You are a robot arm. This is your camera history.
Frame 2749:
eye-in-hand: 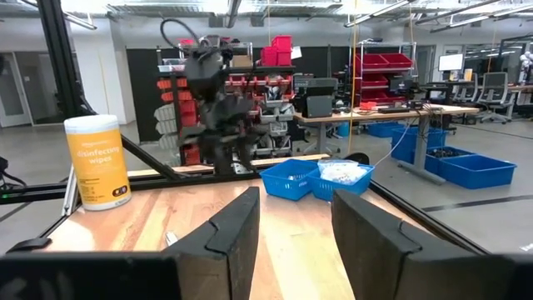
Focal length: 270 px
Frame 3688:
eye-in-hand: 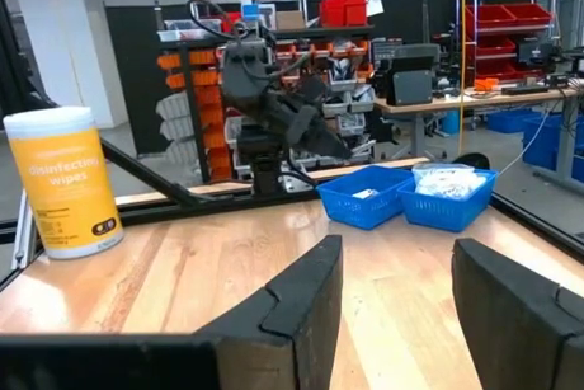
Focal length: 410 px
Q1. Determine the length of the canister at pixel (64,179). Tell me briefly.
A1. Around 21.6 centimetres long.

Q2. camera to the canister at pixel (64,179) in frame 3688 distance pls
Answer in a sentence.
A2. It's about 57.3 centimetres away.

